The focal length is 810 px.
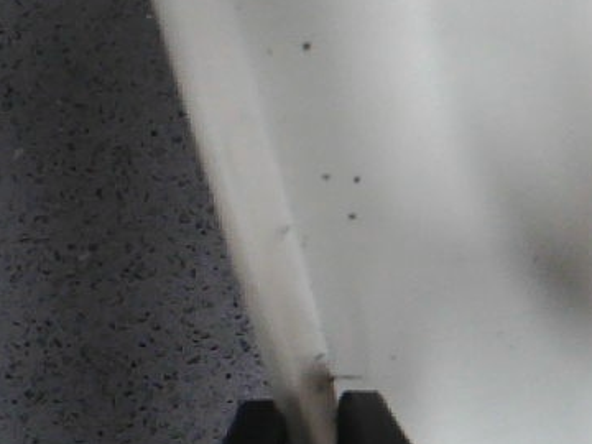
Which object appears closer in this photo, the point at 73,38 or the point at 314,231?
the point at 314,231

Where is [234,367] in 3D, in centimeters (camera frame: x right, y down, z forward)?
(-2.0, 4.8, 26.5)

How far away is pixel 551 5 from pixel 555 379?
0.066 meters

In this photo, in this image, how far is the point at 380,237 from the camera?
148mm

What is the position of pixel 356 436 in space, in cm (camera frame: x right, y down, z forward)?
(0.7, 2.7, 10.0)

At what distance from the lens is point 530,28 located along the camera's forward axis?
0.467ft

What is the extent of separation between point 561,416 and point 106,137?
178 millimetres

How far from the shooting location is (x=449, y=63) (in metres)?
0.146

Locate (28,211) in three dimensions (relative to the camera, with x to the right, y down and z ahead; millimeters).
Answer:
(-87, -3, 267)

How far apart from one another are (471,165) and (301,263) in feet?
0.119

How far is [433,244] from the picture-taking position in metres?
0.149

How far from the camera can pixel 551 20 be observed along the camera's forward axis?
0.463 ft

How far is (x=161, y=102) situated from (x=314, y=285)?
0.471 feet

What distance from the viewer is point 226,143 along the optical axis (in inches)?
5.83

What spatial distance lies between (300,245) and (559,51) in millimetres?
57

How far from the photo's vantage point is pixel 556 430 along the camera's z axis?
144mm

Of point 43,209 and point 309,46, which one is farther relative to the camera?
point 43,209

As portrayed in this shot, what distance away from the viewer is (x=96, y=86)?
27.1cm

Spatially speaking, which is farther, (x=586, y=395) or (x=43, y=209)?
(x=43, y=209)

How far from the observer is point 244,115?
14.3cm
